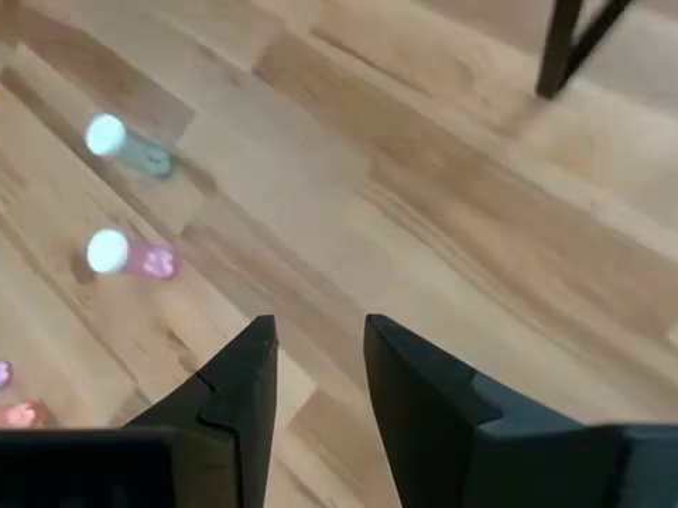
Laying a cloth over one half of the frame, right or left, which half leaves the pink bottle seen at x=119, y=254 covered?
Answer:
Left.
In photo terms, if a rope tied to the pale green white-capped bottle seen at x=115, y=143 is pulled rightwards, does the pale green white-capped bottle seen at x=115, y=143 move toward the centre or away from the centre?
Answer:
Toward the centre.
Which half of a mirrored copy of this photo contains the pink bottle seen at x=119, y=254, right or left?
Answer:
Right.
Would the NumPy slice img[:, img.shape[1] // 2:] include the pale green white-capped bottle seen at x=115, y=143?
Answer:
No.
